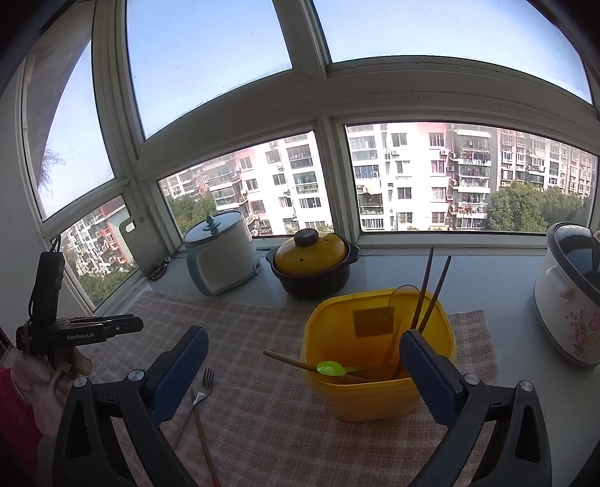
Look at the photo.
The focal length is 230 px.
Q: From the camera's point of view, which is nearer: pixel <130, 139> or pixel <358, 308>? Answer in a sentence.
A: I'd say pixel <358, 308>.
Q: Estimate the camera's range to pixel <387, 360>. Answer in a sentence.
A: That's 298 mm.
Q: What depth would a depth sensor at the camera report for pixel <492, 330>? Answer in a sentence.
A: The depth is 281 mm.
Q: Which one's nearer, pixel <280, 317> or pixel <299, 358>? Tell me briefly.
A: pixel <299, 358>
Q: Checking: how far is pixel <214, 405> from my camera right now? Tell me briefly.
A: Roughly 299 mm.
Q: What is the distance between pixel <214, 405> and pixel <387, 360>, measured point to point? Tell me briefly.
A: Best guess: 279 mm.
